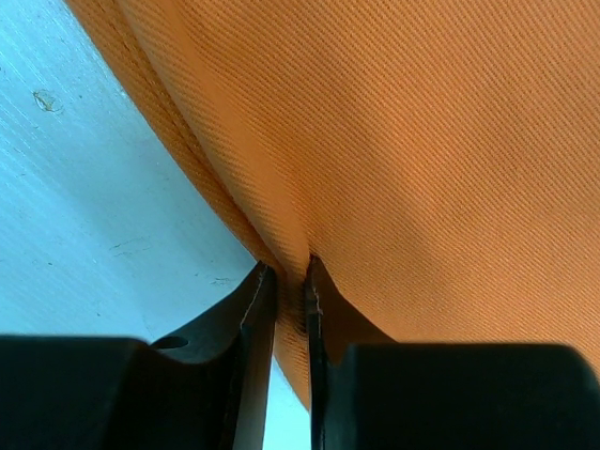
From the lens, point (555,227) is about 0.141 metres away.
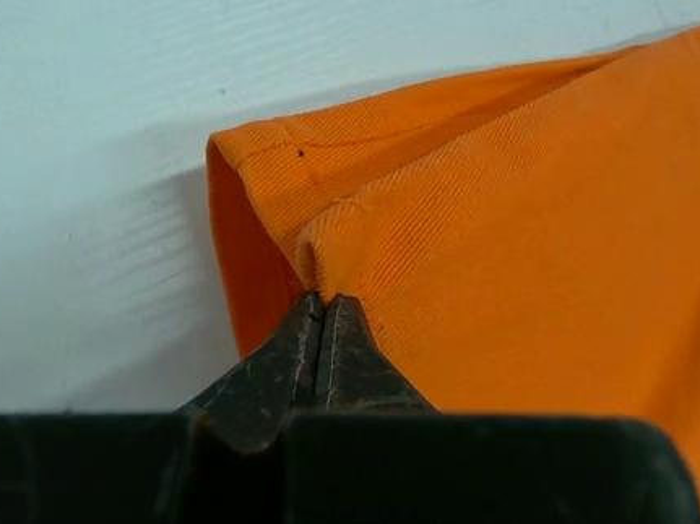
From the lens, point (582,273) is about 0.249 metres away.
